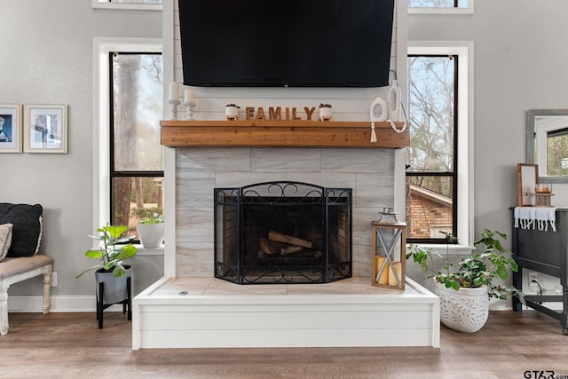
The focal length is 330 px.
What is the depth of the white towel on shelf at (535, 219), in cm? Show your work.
Endpoints: (513, 217), (556, 219)
True span ~ 31.9 cm
Apparent span = sqrt((556 - 513)**2 + (219 - 217)**2) = 43 px
Distance = focal length * true span / apparent span = 330 * 31.9 / 43 = 244.8 cm
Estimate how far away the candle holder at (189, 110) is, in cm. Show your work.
Endpoints: (189, 102), (191, 120)
True span ~ 12.4 cm
Apparent span = sqrt((191 - 189)**2 + (120 - 102)**2) = 18 px
Distance = focal length * true span / apparent span = 330 * 12.4 / 18 = 227.3 cm
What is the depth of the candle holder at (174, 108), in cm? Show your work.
Endpoints: (174, 99), (174, 119)
True span ~ 14.0 cm
Apparent span = 119 - 99 = 20 px
Distance = focal length * true span / apparent span = 330 * 14.0 / 20 = 231.0 cm
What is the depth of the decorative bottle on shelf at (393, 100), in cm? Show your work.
Endpoints: (394, 79), (394, 121)
True span ~ 29.6 cm
Apparent span = 121 - 79 = 42 px
Distance = focal length * true span / apparent span = 330 * 29.6 / 42 = 232.6 cm
